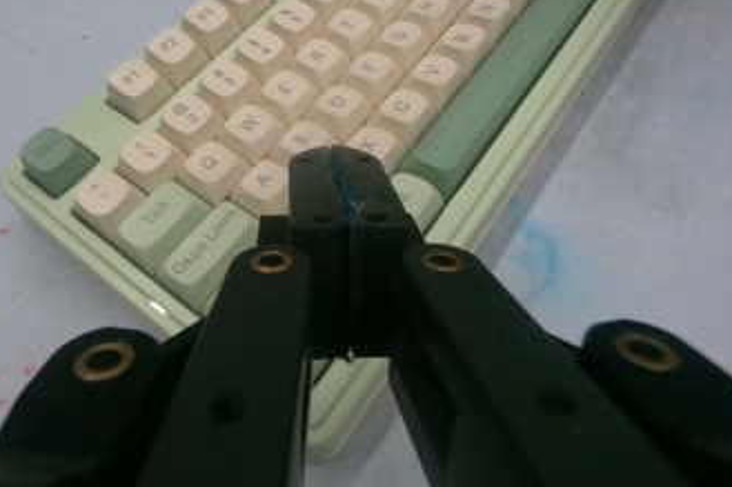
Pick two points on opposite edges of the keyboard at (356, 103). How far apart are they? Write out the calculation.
Actual size ~ 23.0 cm
Opposite edges: (15, 201), (622, 28)
Size in pixels = sqrt((622 - 15)**2 + (201 - 28)**2) = 631 px
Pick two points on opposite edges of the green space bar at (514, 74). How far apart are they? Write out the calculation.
Actual size ~ 1.8 cm
Opposite edges: (488, 55), (531, 87)
Size in pixels = sqrt((531 - 488)**2 + (87 - 55)**2) = 54 px
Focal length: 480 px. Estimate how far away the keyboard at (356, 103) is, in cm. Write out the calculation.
Distance = focal length * actual size / size in pixels = 480 * 23.0 / 631 = 17.5 cm
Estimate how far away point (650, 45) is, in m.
0.193
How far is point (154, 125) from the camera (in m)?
0.168
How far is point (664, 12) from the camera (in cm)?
20.2
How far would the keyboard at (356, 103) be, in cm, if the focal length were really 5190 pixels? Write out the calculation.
Distance = focal length * actual size / size in pixels = 5190 * 23.0 / 631 = 189.2 cm
